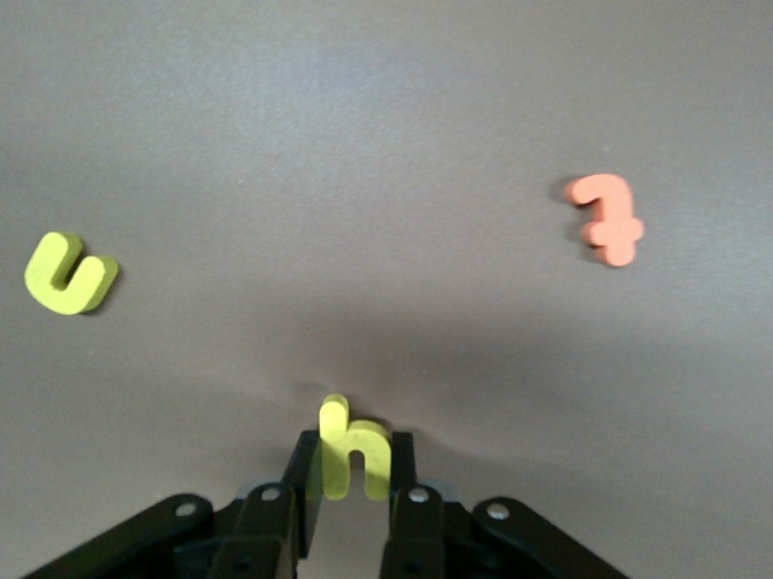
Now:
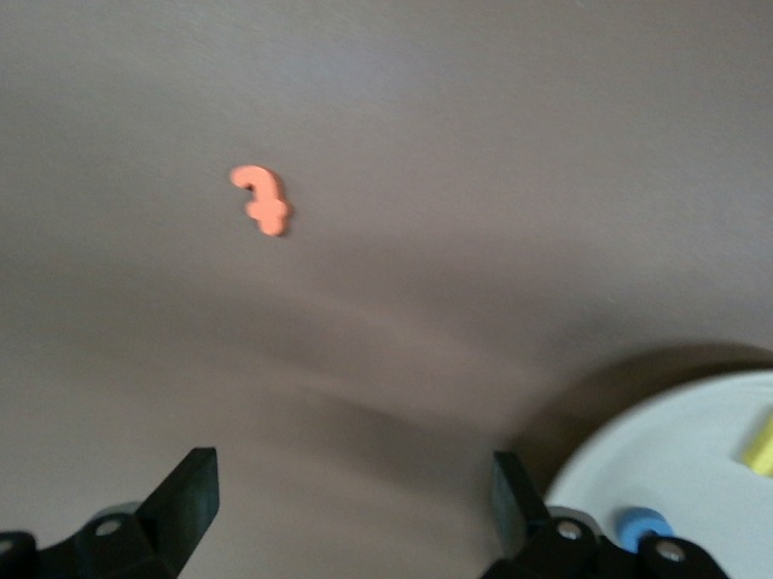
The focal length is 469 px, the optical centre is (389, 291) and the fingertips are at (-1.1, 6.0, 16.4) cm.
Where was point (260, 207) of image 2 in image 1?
[609, 229]
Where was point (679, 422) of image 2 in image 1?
out of view
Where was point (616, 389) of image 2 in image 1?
out of view
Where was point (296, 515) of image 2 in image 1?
out of view
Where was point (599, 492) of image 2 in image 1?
out of view
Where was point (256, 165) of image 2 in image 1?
[606, 173]
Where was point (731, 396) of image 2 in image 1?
out of view
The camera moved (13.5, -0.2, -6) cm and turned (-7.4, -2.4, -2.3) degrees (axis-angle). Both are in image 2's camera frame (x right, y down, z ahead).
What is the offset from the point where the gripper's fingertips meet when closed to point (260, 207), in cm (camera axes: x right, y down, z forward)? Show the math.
Match in image 1: (609, 229)
Lens distortion: small
Corrected for the turn = (609, 229) rotated by (7.4, 2.4, 2.3) degrees = (643, 174)
Shift in x = 643 - 260 = 383 px
Pixels from centre = 643 - 389 = 254 px
Depth = (focal length * move right - pixels from centre * move ahead) / shift = (469 * 13.5 - 254 * (-6)) / 383 = (6331.5 - (-1524)) / 383 = 7855.5 / 383 = 20.5 cm
Right of the camera = (x - centre x) * depth / focal length = (260 - 389) * 20.5 / 469 = -5.6 cm
Down from the camera = (y - centre y) * depth / focal length = (207 - 291) * 20.5 / 469 = -3.7 cm
Offset = (right, down, depth) - fingertips = (-5.6, -3.7, 20.5) - (-1.1, 6.0, 16.4) = (-4.5, -9.7, 4.1) cm
Between the fingers? no
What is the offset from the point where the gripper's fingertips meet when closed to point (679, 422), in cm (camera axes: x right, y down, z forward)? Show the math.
Match in image 1: out of view, so can't triangulate
Estimated depth ≈ 21.5 cm
Right of the camera ≈ 13.5 cm
Down from the camera ≈ 6.1 cm
Offset = (right, down, depth) - fingertips = (13.5, 6.1, 21.5) - (-1.1, 6.0, 16.4) = (14.6, 0.1, 5.1) cm
Between the fingers? no
